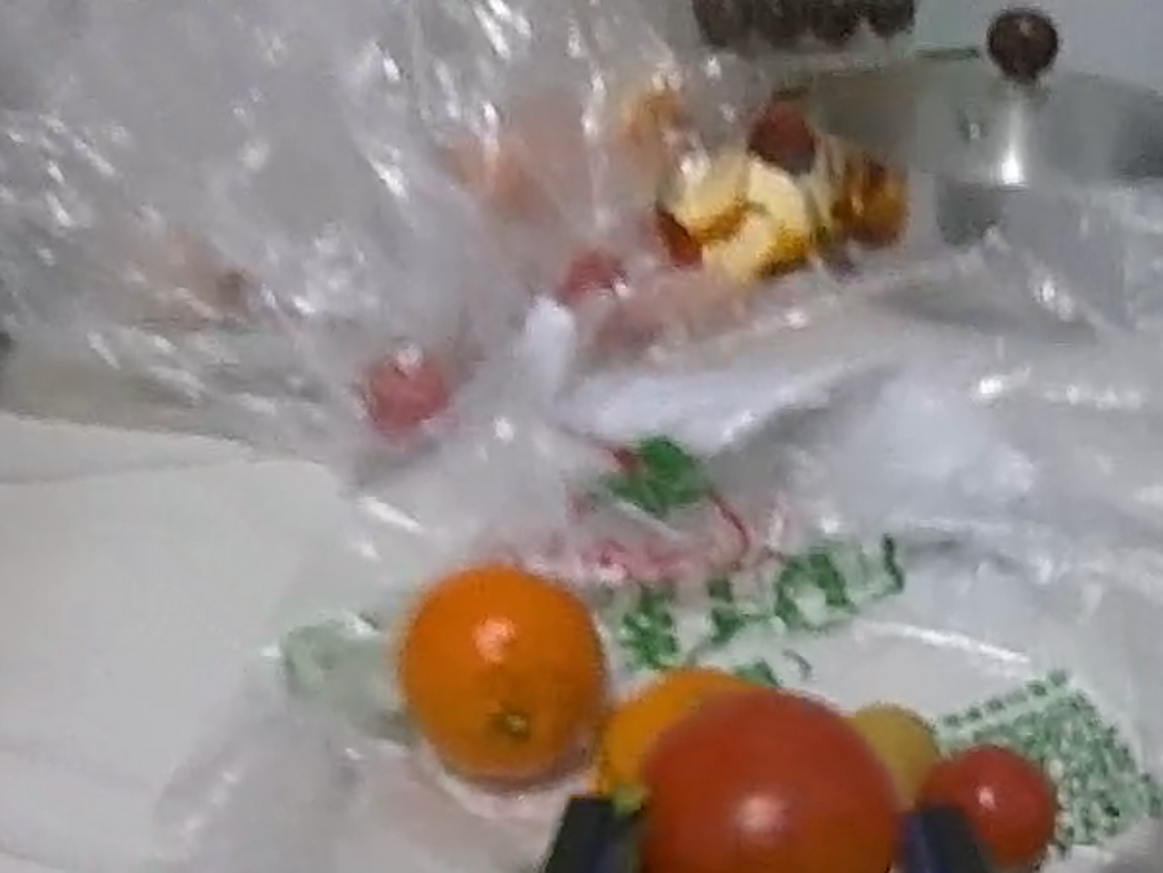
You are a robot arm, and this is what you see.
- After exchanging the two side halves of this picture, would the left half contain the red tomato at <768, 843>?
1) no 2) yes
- 2
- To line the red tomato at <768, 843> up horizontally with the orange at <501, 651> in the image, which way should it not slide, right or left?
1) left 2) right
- 2
